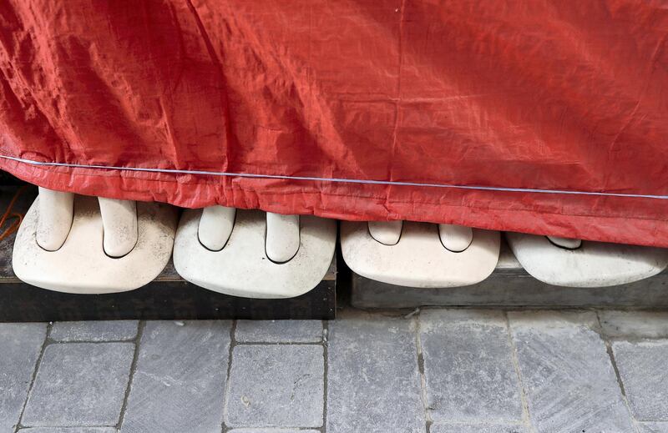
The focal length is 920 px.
Question: Tell me how wide the cracked paving stone near x=469, y=366 is. (in metres) Round it.
Answer: 0.2

Question: How far back from the lens is the cracked paving stone near x=469, y=366? (in metres) Round it.
Answer: 1.8

